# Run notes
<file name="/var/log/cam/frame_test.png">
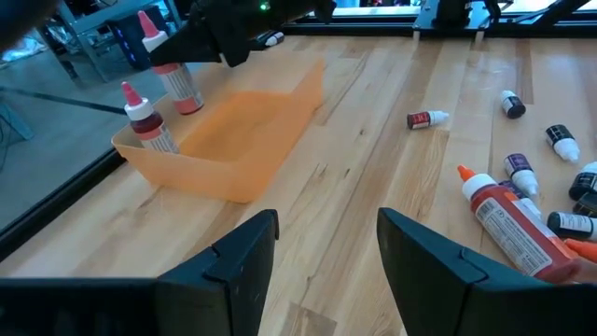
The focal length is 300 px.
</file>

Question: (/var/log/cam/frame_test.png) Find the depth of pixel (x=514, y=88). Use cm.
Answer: 40.9 centimetres from the camera.

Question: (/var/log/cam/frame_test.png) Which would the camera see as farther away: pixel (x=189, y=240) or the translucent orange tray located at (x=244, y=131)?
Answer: The translucent orange tray located at (x=244, y=131) is more distant.

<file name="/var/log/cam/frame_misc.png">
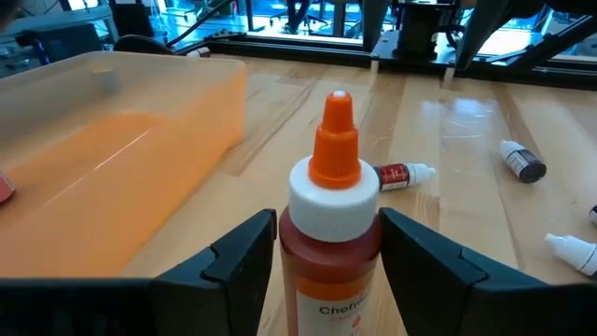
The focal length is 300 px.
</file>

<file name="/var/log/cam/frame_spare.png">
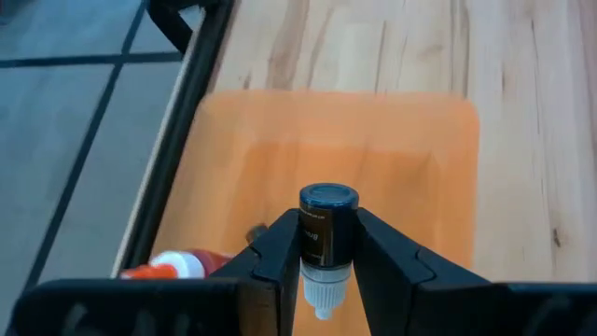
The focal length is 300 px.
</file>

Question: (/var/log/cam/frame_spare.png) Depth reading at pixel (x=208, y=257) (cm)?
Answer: Roughly 17.4 centimetres.

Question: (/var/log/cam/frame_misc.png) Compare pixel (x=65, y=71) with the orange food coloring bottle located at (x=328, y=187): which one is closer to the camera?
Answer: The orange food coloring bottle located at (x=328, y=187) is closer.

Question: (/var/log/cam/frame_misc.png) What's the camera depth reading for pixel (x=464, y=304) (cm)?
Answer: It's roughly 5.8 centimetres from the lens.

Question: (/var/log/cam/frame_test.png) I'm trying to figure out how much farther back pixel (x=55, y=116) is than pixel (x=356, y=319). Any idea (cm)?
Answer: The gap is 232.2 centimetres.

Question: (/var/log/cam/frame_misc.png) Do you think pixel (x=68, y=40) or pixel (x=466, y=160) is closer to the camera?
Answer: Pixel (x=466, y=160) is nearer.

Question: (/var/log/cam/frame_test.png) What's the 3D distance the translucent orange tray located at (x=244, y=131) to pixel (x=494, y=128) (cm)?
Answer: Straight line: 32.1 centimetres.

